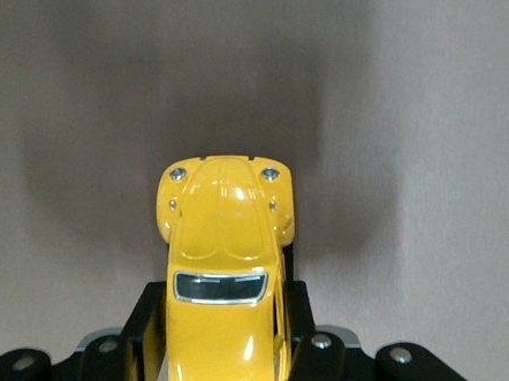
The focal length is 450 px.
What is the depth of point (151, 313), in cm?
13.4
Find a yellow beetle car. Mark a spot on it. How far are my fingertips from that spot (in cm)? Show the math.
Where the fingertips would meet: at (226, 302), depth ≈ 16.4 cm
Yellow beetle car: at (223, 206), depth ≈ 13.7 cm
Ahead = object depth - fingertip depth = 13.7 - 16.4 = -2.7 cm
Right of the fingertips ≈ 0.1 cm
Down from the fingertips ≈ -3.9 cm
Total distance = √(ahead² + right² + down²) = √((-2.7)² + 0.1² + (-3.9)²) = 4.7 cm
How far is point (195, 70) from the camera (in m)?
0.157
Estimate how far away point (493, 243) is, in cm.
15.5
